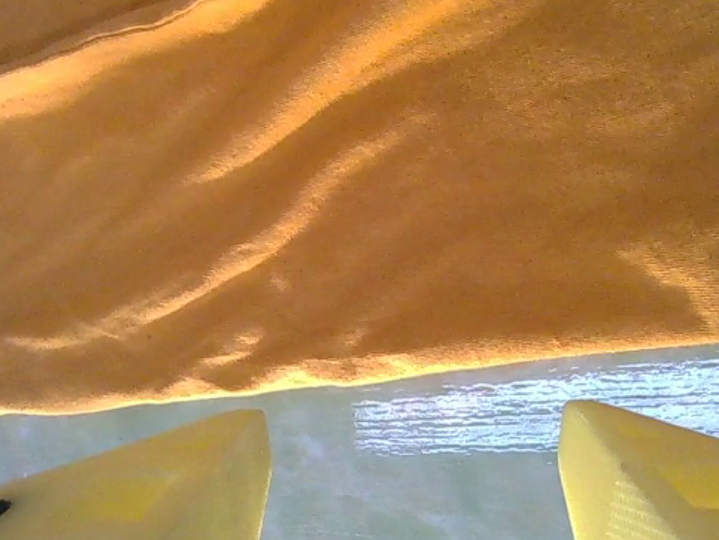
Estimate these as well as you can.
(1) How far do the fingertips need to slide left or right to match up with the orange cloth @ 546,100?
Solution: Right: 33 mm.
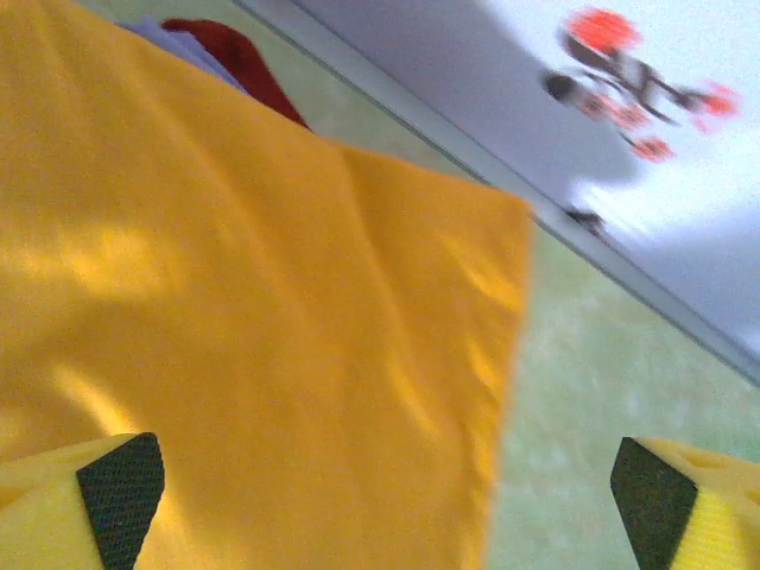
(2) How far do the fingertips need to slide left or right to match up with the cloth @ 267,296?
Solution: Left: 45 mm.
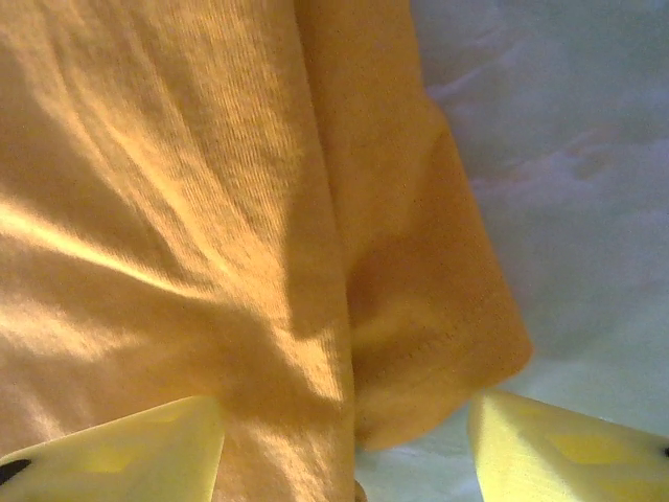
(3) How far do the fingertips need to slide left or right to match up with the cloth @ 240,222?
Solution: Left: 22 mm.
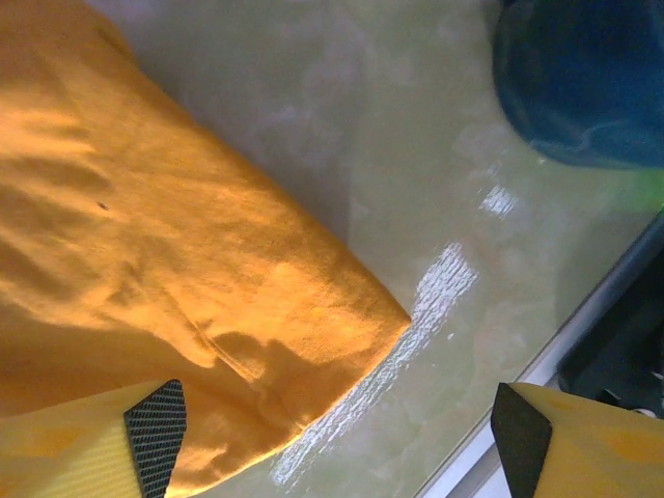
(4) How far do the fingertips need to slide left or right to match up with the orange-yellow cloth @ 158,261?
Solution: Left: 61 mm.
